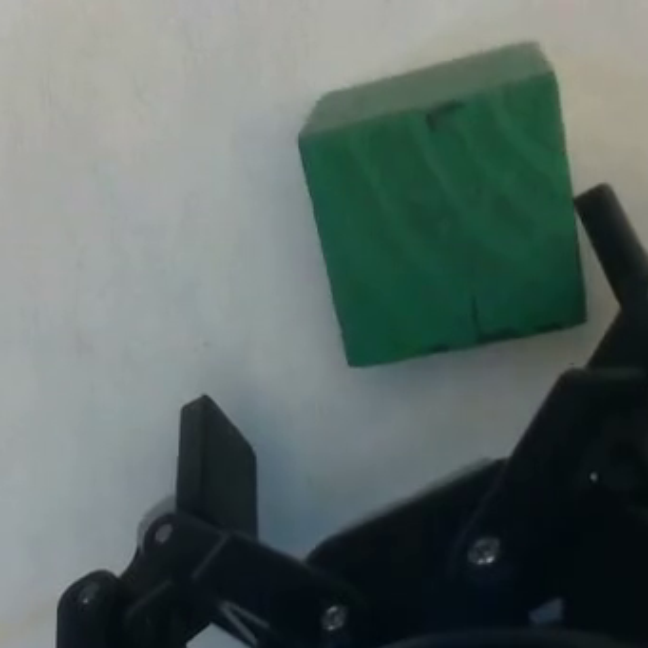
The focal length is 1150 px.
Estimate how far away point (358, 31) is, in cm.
25.4
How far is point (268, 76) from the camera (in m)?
0.261
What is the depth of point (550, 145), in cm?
21.2
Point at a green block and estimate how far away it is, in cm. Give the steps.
Pixel: (436, 170)
Opposite edges: (319, 232), (568, 180)
Apparent size = sqrt((568 - 319)^2 + (232 - 180)^2) = 254 px
Real size ≈ 4.7 cm
Depth = focal length * real size / apparent size = 1150 * 4.7 / 254 = 21.3 cm
